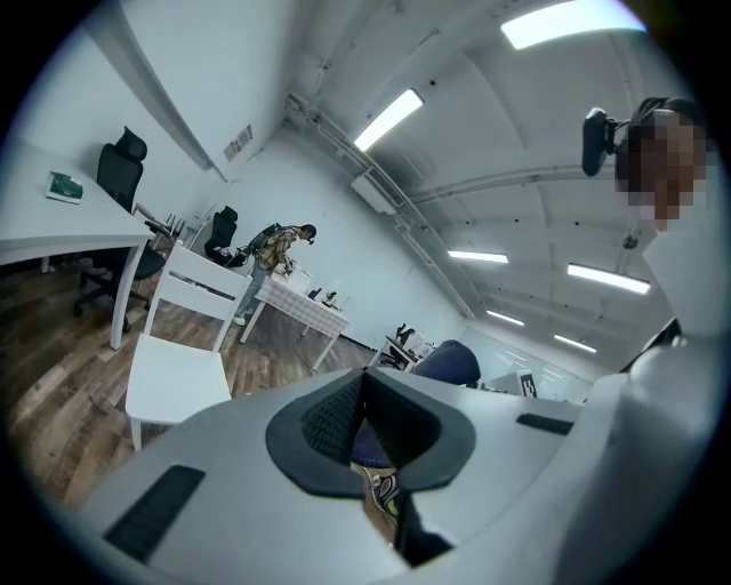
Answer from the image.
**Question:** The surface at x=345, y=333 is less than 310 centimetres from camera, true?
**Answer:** no

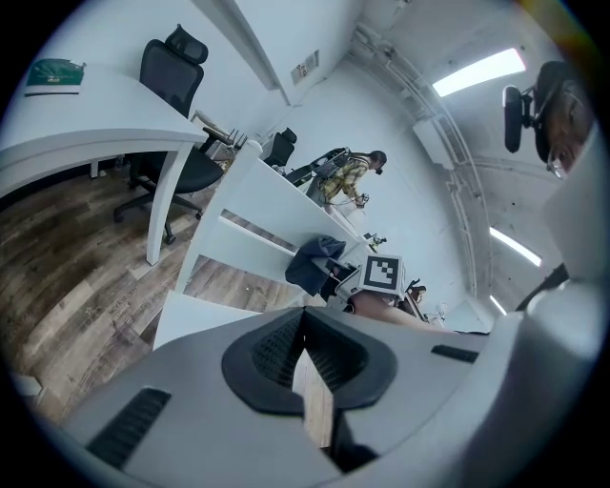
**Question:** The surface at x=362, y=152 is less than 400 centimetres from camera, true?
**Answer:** yes

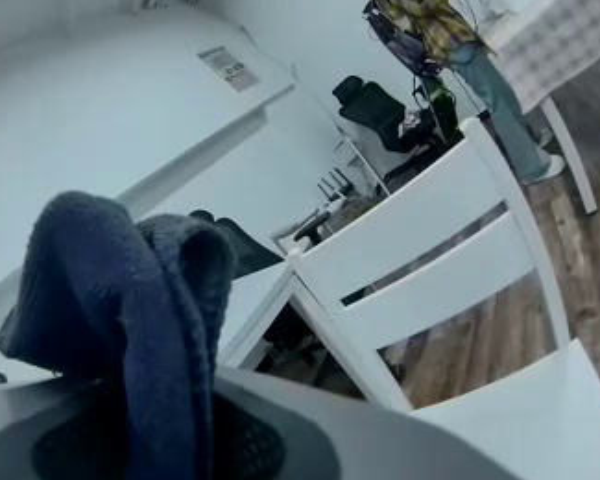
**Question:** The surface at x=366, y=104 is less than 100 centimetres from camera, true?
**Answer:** no

